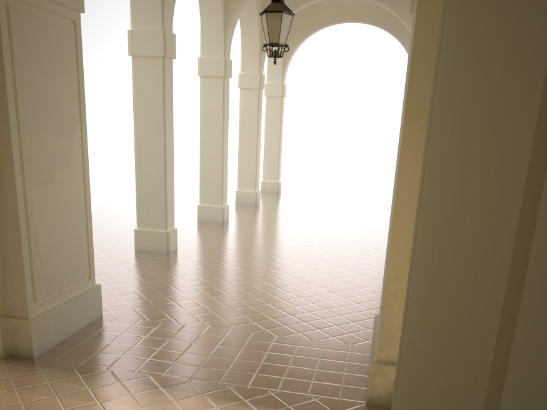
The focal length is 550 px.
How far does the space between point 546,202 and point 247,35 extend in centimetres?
1787

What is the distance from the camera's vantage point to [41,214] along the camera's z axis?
582cm

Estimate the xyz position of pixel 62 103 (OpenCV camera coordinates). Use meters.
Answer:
(-2.29, -1.08, 6.20)

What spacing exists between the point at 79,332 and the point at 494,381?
6.63 meters

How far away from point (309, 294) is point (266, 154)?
13.9 m

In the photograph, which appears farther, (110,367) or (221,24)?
(221,24)

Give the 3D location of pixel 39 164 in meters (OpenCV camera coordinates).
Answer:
(-2.42, -0.41, 5.79)

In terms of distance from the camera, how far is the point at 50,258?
5988mm

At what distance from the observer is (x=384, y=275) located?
5483mm

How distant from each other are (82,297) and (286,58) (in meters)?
16.4

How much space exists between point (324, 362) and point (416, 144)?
8.47 ft

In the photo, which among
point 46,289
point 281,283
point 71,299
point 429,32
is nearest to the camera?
point 429,32

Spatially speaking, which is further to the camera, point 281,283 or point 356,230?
point 356,230

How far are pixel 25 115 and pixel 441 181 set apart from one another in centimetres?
535

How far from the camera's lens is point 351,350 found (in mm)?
6223

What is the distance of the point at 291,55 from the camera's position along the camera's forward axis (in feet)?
70.0

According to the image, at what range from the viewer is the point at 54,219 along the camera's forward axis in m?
6.06

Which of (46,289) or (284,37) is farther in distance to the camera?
(284,37)

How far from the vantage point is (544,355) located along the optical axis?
0.31 meters

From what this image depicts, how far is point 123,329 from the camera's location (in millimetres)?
6582

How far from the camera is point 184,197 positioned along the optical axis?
19.3 m

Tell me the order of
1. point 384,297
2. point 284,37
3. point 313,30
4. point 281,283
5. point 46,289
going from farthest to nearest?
1. point 313,30
2. point 281,283
3. point 284,37
4. point 46,289
5. point 384,297

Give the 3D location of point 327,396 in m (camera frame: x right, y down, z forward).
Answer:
(0.52, 1.83, 5.05)
